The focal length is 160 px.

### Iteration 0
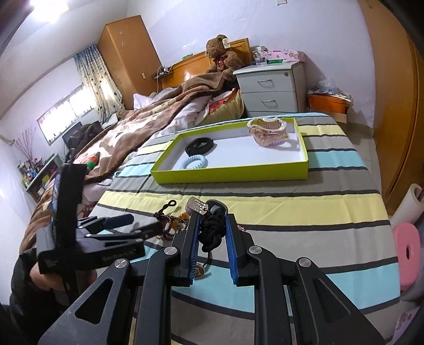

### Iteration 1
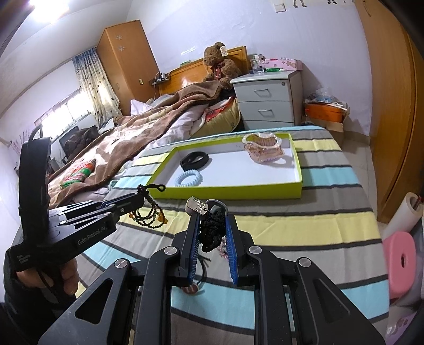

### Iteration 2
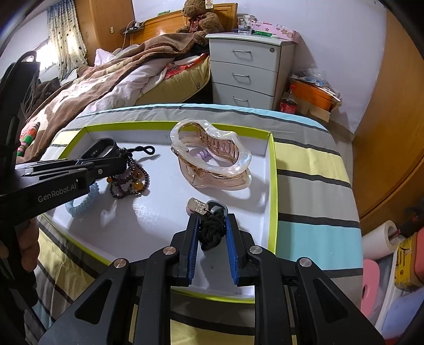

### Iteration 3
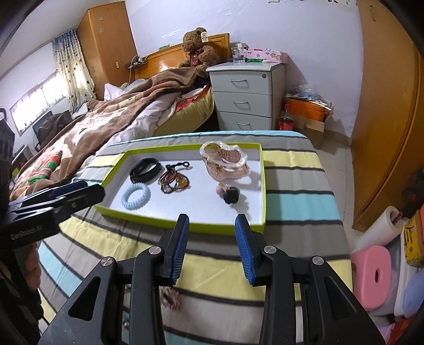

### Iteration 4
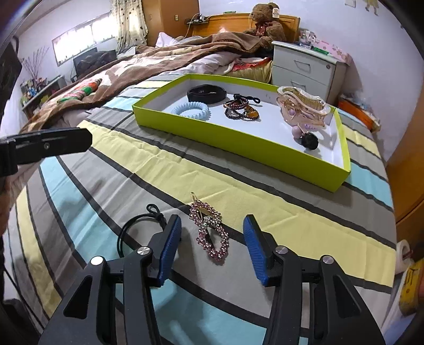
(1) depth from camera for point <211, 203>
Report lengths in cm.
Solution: 13.7
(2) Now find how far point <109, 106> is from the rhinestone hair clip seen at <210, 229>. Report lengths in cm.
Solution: 34.9
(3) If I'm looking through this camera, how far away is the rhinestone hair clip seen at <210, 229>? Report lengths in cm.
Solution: 12.3
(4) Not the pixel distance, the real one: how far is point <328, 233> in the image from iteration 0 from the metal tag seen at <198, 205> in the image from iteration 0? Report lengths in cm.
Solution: 15.0
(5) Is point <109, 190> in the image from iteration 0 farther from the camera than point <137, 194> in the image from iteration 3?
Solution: Yes.
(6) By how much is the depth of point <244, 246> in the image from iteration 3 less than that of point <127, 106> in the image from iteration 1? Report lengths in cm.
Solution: 204.4
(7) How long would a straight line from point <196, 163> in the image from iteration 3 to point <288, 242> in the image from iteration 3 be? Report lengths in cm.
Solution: 20.3
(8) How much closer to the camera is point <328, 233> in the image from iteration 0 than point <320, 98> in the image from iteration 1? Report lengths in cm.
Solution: 77.5
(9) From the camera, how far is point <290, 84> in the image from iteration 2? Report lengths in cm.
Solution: 80.7
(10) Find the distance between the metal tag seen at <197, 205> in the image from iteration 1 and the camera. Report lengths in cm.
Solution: 12.1
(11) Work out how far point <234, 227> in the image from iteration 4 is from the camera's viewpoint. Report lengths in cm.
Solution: 12.2
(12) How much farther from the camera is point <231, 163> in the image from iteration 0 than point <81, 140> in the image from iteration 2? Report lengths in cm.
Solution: 9.6
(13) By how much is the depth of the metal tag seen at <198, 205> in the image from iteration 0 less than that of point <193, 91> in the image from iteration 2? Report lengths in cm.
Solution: 69.4
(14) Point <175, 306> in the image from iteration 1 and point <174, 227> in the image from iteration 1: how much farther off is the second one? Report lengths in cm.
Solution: 9.9
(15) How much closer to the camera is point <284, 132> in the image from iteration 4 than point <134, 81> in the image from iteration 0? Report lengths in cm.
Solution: 157.0
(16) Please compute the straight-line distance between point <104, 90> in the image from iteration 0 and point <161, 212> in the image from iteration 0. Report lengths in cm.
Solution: 289.4
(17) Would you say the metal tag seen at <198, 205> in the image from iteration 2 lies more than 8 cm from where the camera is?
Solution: Yes.
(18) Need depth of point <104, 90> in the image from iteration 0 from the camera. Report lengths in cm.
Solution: 201.4
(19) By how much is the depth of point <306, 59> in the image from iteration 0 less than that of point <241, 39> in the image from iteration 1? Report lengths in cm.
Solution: 19.7
